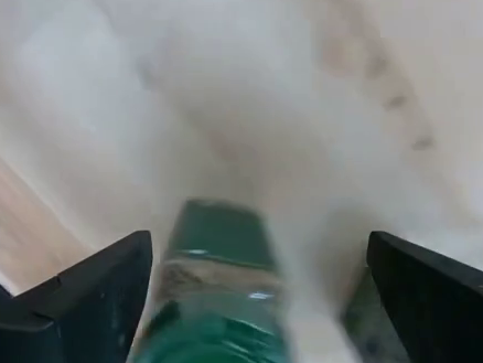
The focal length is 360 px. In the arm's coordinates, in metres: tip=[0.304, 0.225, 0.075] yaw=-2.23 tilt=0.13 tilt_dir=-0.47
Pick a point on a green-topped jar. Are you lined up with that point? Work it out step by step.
Green-topped jar: pixel (219, 299)
Spot straight below the gripper: (252, 182)
Offset right in the image ≈ -0.013 m
Offset up in the image ≈ -0.011 m
Image right, in the arm's axes = (cos(yaw), sin(yaw)) = (cos(-2.23), sin(-2.23)) = (-0.612, -0.790)
Image up, in the arm's axes = (-sin(yaw), cos(yaw)) = (0.790, -0.612)
Move = offset right * image right + offset up * image up = -0.013 * (-0.612, -0.790) + (-0.011) * (0.790, -0.612) = (-0.001, 0.017) m
New position = tip + move = (0.304, 0.225) + (-0.001, 0.017) = (0.303, 0.242) m
Length of the move = sqrt((-0.001)^2 + 0.017^2) = 0.017 m
Lined up (within 0.02 m)? 0.017 < 0.02, so yes
